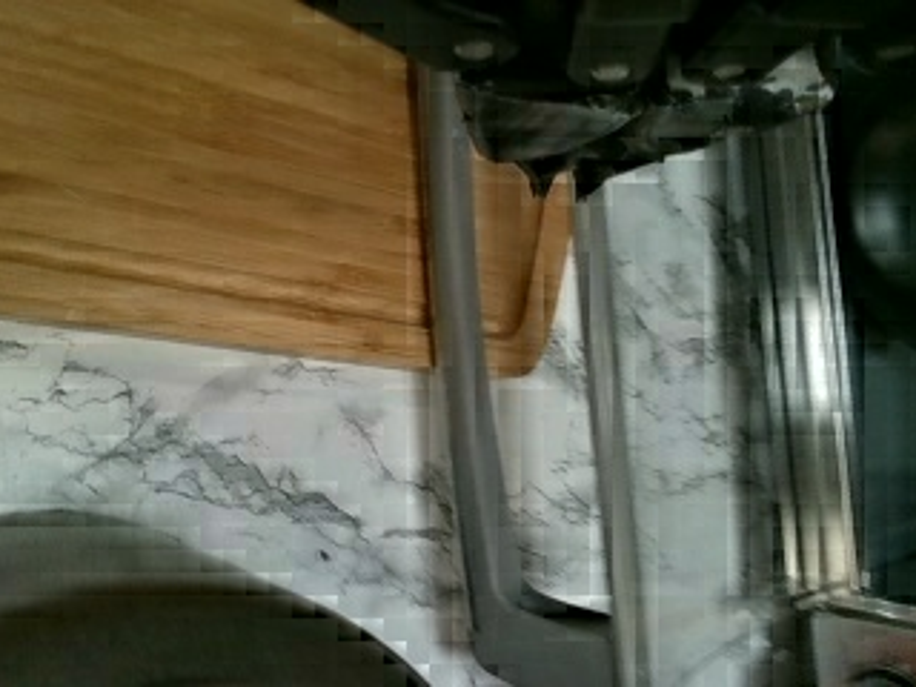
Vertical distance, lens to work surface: 288 mm
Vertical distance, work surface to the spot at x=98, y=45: 19 mm
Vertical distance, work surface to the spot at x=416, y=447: 0 mm
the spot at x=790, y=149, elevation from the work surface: 42 mm
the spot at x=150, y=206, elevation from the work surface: 18 mm
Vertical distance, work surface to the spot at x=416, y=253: 19 mm
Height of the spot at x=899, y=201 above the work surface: 83 mm
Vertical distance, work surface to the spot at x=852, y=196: 59 mm
